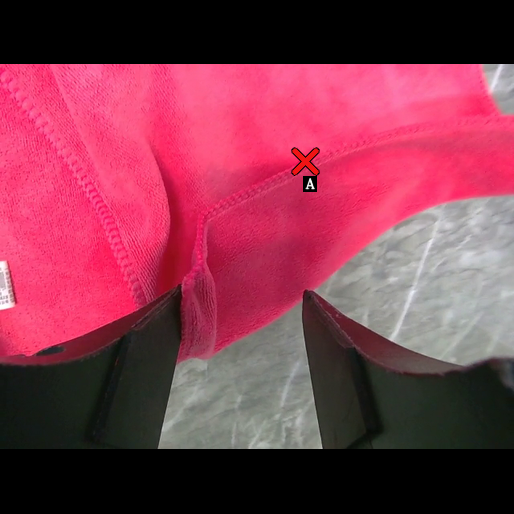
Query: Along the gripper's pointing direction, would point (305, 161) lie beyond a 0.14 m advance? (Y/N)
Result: N
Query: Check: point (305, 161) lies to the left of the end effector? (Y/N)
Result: N
